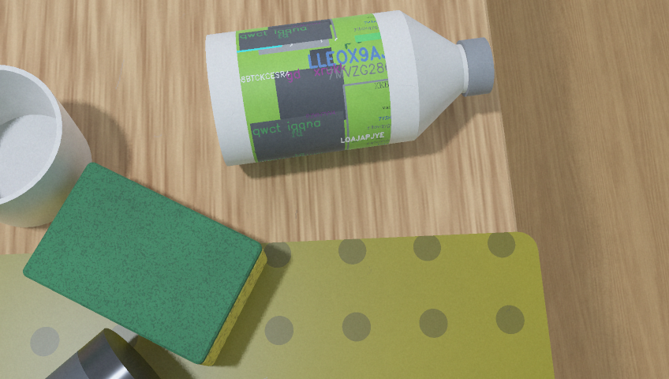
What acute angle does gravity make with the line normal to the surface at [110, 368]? 11°
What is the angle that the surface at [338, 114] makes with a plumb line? 42°
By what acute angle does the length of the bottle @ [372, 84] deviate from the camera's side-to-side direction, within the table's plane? 9°
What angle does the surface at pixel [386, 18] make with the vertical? 53°
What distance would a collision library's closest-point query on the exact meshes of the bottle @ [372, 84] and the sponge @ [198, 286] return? 1 in
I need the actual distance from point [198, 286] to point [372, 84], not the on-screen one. 5 in
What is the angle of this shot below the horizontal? 74°
